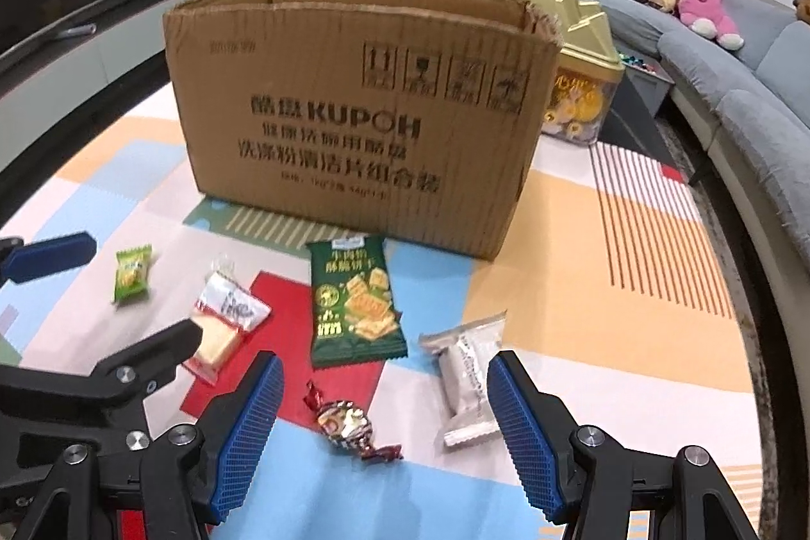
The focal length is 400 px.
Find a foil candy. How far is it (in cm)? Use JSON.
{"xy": [348, 424], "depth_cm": 17.1}
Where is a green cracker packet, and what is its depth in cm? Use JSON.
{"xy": [358, 303], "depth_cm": 22.6}
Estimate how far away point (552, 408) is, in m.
0.09
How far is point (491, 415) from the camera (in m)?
0.17
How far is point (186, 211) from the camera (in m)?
0.29
